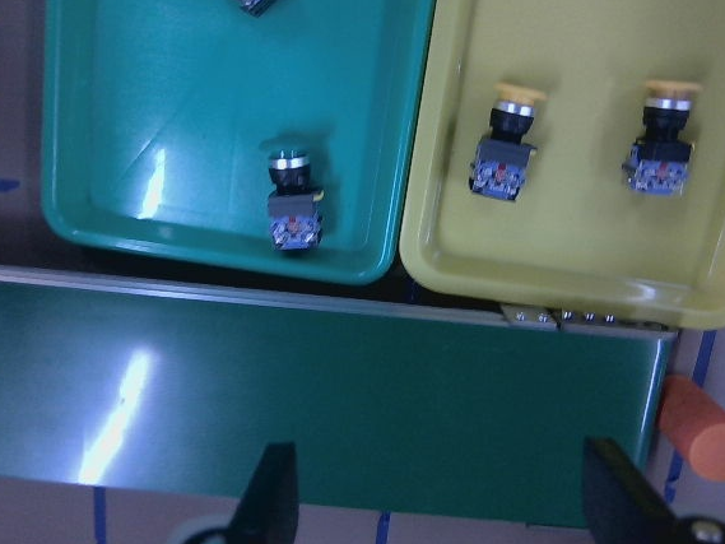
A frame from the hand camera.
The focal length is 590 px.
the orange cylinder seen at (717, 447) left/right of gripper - Right.
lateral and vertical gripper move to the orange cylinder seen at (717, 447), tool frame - Right by 21 cm / down by 10 cm.
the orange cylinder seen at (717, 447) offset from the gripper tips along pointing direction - 24 cm.
